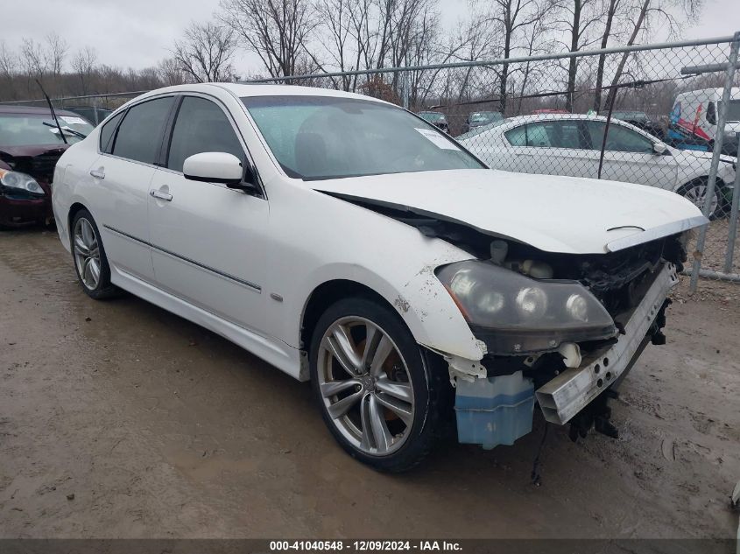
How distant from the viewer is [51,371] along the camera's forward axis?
3469 mm

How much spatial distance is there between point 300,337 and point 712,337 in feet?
10.7

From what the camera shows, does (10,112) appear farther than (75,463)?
Yes

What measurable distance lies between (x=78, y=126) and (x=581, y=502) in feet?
28.8

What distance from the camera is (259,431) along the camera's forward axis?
9.32 feet

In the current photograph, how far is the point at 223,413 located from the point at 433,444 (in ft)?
4.12

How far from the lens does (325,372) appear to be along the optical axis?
2.66m

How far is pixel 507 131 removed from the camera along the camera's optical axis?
673 cm

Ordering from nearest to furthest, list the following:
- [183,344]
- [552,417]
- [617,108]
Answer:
[552,417]
[183,344]
[617,108]

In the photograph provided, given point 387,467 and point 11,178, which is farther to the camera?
point 11,178

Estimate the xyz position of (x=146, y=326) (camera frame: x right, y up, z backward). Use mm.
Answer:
(-1653, -369, -4199)

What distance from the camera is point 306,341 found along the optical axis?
2.74 metres

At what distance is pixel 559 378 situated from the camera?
2.07 meters

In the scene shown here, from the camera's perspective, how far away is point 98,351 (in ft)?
12.4

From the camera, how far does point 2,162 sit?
6953mm

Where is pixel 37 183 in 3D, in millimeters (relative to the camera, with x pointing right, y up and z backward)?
(-4146, 1168, -7070)

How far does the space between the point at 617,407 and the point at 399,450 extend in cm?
149

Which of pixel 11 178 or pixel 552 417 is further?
pixel 11 178

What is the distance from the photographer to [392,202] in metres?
2.36

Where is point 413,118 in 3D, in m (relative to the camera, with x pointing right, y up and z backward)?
(0.30, 1.10, -3.94)

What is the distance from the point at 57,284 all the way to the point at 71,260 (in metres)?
0.94

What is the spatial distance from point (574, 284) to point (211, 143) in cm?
225

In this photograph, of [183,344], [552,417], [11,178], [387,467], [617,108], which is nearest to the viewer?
[552,417]
